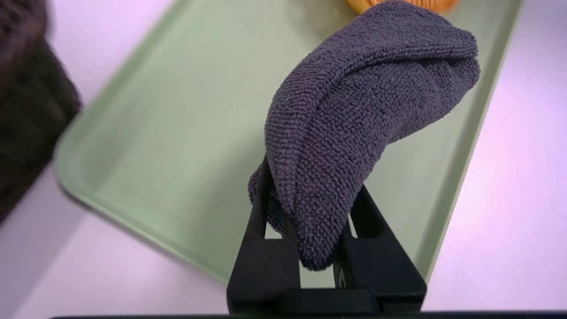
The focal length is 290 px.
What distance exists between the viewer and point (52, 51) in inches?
6.02

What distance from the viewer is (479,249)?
19.7 centimetres

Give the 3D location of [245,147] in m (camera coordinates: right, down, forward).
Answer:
(-0.028, -0.011, 0.217)

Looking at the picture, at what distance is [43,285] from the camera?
0.620 ft

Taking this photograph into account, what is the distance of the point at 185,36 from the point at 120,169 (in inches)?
4.90

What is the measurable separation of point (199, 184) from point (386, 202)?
13.5 centimetres

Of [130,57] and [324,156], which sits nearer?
[324,156]

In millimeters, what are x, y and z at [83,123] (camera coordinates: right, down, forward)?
(-151, -29, 213)

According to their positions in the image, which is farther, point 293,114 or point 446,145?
point 446,145

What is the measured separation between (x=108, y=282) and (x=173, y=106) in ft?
0.439

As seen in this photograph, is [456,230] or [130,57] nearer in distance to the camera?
[456,230]

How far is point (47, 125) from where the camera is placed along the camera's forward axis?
7.38 inches

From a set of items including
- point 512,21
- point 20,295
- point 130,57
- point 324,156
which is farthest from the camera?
point 512,21

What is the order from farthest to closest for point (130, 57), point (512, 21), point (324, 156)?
point (512, 21)
point (130, 57)
point (324, 156)

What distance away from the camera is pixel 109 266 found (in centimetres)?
19.3

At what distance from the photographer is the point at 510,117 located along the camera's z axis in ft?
0.746

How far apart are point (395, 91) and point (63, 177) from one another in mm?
221

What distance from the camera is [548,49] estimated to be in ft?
0.809

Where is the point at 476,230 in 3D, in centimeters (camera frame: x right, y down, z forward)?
(13.8, 4.9, 20.1)

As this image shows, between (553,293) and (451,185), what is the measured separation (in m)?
0.092

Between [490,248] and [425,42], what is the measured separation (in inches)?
6.63

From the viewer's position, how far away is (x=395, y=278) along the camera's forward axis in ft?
0.239

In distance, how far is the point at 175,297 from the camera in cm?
18.8
